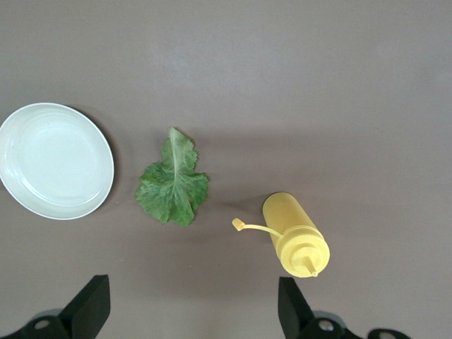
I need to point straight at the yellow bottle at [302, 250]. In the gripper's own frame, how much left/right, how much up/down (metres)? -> Right: 0.117 m, down: 0.048 m
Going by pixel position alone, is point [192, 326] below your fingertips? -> Yes
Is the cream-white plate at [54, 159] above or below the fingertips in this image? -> Above
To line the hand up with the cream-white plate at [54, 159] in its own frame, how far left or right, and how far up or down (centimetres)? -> Left: 26.4 cm, up: 5.6 cm
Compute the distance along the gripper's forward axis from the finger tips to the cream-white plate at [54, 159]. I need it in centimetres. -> Around 34.0 cm
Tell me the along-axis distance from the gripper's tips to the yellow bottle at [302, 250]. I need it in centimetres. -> Around 17.9 cm
